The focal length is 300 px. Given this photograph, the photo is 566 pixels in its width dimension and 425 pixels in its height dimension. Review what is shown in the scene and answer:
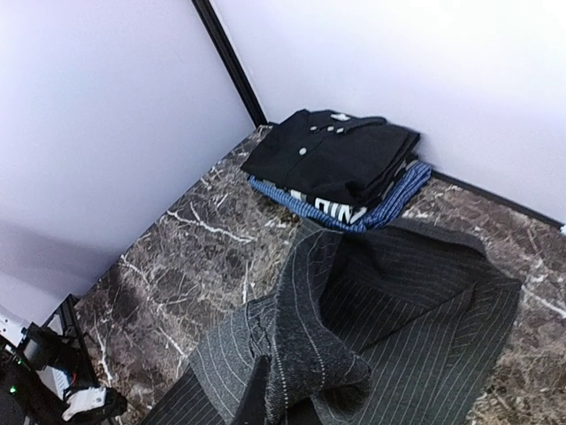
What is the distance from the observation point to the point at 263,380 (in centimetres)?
7.5

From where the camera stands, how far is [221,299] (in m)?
0.495

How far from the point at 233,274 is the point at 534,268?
493mm

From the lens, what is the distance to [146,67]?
1.969 ft

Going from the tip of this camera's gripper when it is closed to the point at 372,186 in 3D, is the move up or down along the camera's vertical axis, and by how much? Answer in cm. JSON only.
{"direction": "up", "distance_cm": 9.2}

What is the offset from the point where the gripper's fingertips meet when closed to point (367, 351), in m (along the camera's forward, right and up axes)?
(0.254, 0.118, -0.123)

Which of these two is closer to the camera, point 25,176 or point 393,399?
point 393,399

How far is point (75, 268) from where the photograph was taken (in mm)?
649

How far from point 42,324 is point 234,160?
0.703 metres

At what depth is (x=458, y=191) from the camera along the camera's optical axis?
0.459 meters

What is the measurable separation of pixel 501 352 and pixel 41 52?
3.033ft

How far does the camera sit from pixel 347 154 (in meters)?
0.484

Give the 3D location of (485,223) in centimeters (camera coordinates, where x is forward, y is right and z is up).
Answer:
(40.3, 33.4, -1.6)

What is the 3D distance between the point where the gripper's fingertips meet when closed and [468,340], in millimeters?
333

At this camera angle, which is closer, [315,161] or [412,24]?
[412,24]

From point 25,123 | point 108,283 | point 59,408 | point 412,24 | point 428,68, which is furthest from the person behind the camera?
point 108,283

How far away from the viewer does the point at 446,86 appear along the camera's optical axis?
38.4 centimetres

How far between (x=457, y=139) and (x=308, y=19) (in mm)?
339

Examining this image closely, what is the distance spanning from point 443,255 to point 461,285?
52mm

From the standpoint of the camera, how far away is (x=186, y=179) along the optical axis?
0.781 m

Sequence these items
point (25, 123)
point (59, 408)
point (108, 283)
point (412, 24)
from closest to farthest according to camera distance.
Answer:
point (59, 408)
point (412, 24)
point (25, 123)
point (108, 283)

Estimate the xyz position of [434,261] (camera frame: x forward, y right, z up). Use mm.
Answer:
(386, 227, -68)

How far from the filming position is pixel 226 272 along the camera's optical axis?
530 mm

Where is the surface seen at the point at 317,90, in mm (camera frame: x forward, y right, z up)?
(610, 90, 262)

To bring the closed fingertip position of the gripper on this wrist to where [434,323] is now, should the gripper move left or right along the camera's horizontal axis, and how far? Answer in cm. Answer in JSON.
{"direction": "right", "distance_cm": 20.5}

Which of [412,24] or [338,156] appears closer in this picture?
[412,24]

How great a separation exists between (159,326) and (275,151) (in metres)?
0.392
